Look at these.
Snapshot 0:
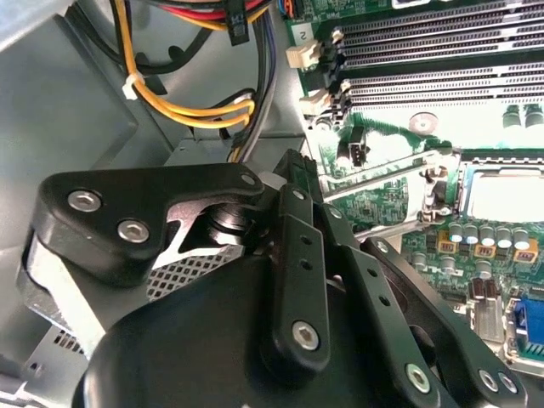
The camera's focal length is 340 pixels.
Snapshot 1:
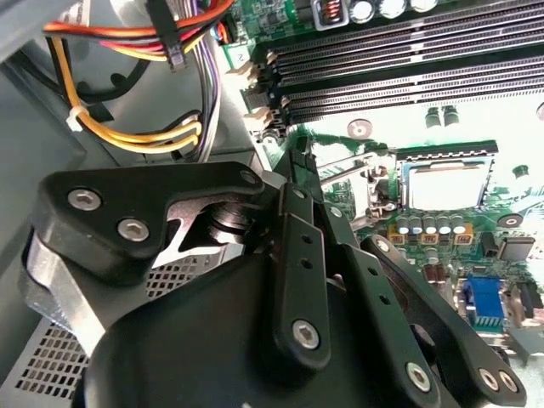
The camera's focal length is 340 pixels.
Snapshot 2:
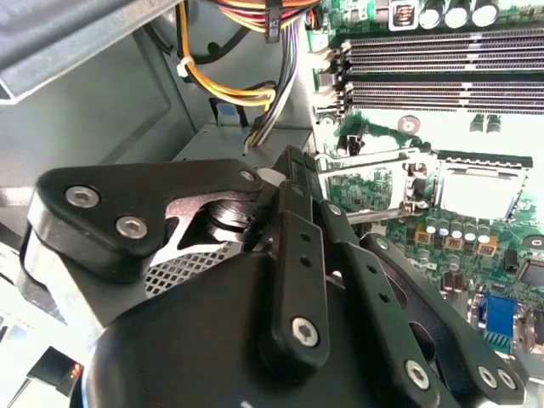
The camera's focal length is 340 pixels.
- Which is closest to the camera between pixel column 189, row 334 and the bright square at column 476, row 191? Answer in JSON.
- {"answer": "pixel column 189, row 334"}
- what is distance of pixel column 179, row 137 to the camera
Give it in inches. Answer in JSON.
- {"answer_in": 10.1}
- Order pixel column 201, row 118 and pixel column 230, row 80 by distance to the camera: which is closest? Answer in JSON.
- {"answer": "pixel column 230, row 80"}
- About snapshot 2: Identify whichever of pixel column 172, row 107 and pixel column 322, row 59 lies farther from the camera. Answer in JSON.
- {"answer": "pixel column 172, row 107"}
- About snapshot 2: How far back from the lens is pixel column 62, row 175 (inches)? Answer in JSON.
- {"answer_in": 3.0}
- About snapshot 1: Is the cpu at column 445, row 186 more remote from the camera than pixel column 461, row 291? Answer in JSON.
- {"answer": false}
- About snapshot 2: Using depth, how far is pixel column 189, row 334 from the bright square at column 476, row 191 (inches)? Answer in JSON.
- {"answer_in": 6.9}
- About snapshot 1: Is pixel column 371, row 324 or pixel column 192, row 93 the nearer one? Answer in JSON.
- {"answer": "pixel column 371, row 324"}
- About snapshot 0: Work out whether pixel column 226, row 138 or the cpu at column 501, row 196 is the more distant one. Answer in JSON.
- {"answer": "pixel column 226, row 138"}
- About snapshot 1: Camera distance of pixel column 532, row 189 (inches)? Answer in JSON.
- {"answer_in": 6.5}
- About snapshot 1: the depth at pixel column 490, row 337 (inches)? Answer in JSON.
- {"answer_in": 9.2}
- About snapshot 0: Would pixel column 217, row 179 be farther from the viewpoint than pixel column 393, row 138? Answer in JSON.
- {"answer": false}
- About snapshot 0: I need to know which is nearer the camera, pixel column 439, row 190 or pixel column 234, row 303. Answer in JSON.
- {"answer": "pixel column 234, row 303"}
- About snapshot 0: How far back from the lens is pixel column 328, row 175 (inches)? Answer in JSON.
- {"answer_in": 7.4}
